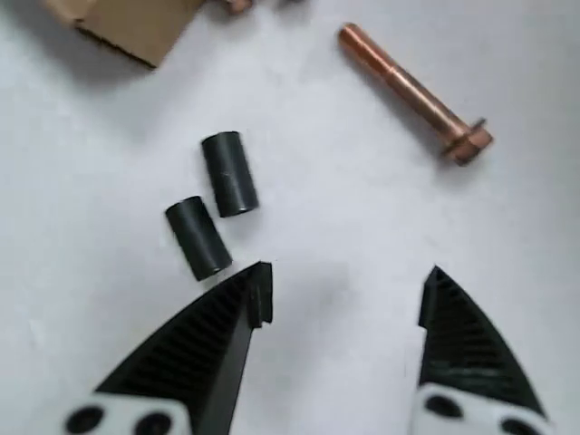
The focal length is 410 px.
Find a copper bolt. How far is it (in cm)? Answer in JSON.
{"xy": [412, 91], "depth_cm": 14.9}
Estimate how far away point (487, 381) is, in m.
0.080
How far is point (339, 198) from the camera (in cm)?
16.6
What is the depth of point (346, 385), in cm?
17.5
